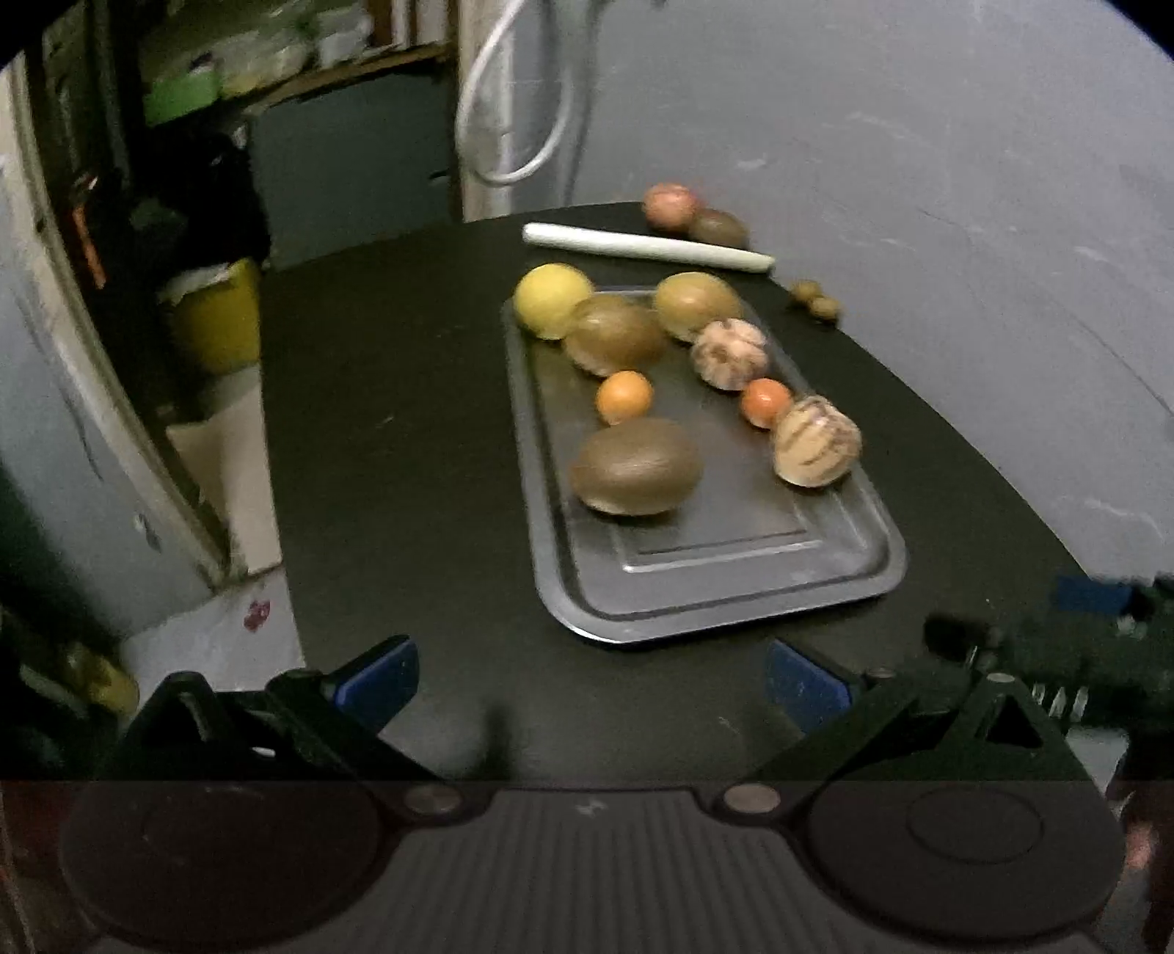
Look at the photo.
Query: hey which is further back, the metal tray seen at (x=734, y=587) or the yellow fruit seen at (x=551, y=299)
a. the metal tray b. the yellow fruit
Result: b
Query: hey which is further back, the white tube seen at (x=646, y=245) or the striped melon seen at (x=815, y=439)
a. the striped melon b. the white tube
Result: b
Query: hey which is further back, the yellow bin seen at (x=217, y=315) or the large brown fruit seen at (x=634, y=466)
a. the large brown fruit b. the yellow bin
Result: b
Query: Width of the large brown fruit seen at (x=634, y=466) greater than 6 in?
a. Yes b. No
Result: b
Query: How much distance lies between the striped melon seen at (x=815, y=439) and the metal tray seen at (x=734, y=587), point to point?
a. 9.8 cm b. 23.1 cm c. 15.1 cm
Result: a
